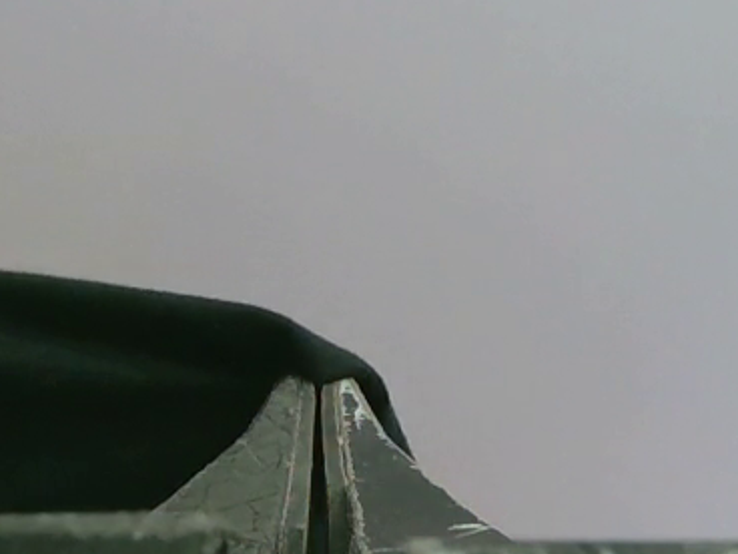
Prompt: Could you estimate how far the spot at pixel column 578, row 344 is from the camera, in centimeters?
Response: ~61.5 cm

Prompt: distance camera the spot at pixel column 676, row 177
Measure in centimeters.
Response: ~59.8 cm

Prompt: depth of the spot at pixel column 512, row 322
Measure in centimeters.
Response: ~61.7 cm

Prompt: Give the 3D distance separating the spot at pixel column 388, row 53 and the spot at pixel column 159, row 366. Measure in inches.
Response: ~19.6 in

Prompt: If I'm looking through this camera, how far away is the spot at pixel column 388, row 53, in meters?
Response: ~0.608 m

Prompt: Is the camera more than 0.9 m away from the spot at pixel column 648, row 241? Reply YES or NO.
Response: NO

